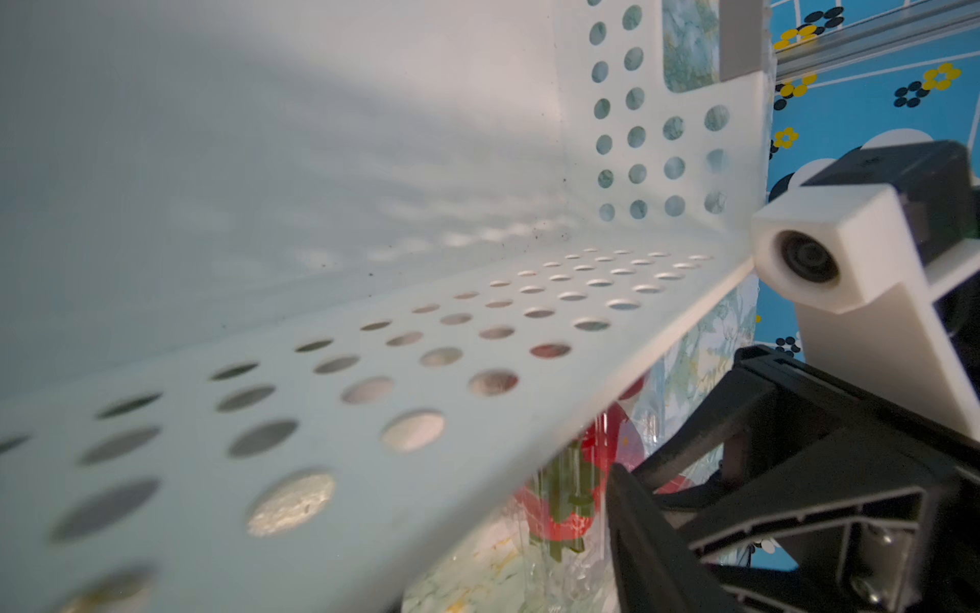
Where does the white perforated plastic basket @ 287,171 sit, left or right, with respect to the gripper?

left

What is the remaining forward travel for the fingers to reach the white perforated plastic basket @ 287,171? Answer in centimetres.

3

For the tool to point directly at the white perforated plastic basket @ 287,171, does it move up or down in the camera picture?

up

